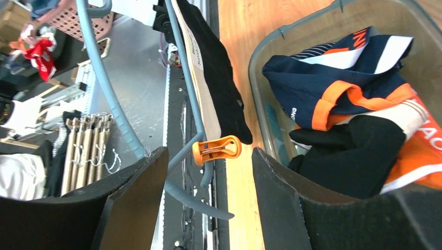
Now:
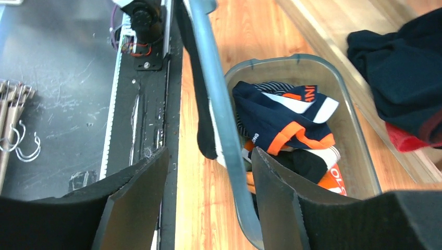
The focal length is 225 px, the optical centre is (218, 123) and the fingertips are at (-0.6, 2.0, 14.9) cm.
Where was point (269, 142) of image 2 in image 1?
[310, 114]
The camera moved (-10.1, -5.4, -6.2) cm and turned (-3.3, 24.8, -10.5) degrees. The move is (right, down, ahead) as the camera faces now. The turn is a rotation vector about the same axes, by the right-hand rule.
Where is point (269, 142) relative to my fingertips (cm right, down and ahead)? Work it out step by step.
Match in image 1: (310, 114)
Lens distortion: small
Corrected for the turn = (310, 114) rotated by (3.3, -24.8, 10.5) degrees = (210, 109)
Shift in x = 210 − 269 = -59 px
Pixels from centre = 210 − 218 = -8 px
Depth = (focal length × move right − pixels from centre × move ahead) ÷ shift = (225 × (-10.1) − (-8) × (-6.2)) ÷ (-59) = (-2272.5 − 49.6) ÷ (-59) = -2322.1 ÷ (-59) = 39.4 cm
Right of the camera = (x − centre x) × depth ÷ focal length = (269 − 218) × 39.4 ÷ 225 = 8.9 cm
Down from the camera = (y − centre y) × depth ÷ focal length = (142 − 123) × 39.4 ÷ 225 = 3.3 cm
From the fingertips = (right, down, depth) − fingertips = (8.9, 3.3, 39.4) − (-0.6, 2.0, 14.9) = (9.5, 1.3, 24.5) cm
Between the fingers? no
